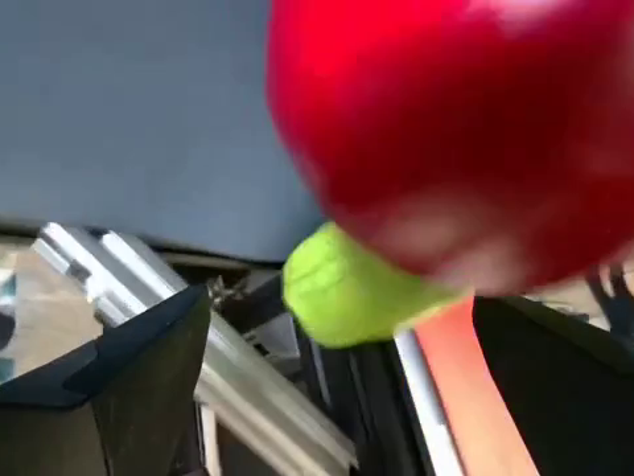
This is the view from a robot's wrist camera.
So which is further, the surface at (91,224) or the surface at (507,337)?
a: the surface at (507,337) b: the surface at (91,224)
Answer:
b
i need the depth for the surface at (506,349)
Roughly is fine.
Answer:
4 in
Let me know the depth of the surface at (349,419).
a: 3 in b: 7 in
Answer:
b
